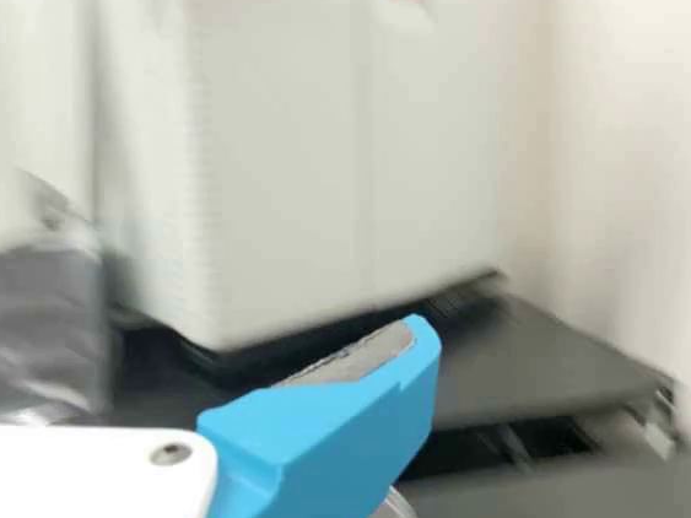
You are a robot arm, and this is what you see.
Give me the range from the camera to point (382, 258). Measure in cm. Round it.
40 centimetres

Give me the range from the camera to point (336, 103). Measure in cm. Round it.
35 centimetres

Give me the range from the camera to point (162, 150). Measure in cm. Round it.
33 centimetres

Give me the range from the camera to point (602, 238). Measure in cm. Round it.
45 centimetres

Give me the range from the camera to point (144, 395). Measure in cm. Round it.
36 centimetres

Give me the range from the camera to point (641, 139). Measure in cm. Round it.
40 centimetres

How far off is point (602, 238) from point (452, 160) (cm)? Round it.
14 centimetres

